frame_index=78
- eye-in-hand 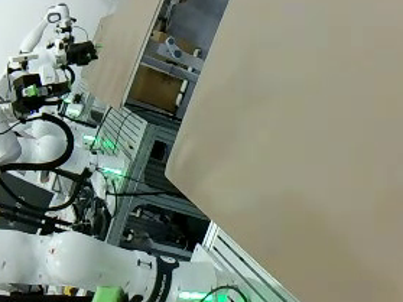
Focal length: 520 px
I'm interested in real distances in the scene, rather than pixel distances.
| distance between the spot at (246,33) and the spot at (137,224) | 63.8 inches |
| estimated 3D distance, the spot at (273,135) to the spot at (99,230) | 62.7 inches |
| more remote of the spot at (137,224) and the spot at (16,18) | The spot at (16,18) |
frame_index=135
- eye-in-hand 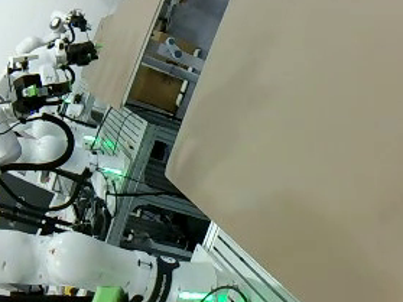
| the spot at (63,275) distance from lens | 39.7 inches |
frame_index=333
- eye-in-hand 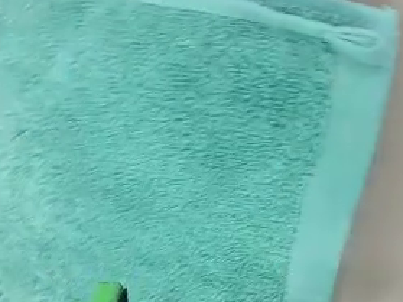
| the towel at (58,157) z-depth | 8.0 inches |
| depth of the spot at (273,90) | 6.9 inches |
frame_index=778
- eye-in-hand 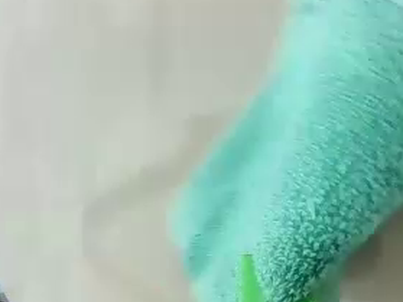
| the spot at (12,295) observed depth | 25.3 inches |
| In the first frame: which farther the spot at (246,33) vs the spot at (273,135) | The spot at (246,33) |
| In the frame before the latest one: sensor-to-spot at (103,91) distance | 7.4 inches |
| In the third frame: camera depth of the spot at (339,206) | 7.4 inches |
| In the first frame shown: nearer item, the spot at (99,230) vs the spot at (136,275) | The spot at (136,275) |
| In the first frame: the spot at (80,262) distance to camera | 39.7 inches |
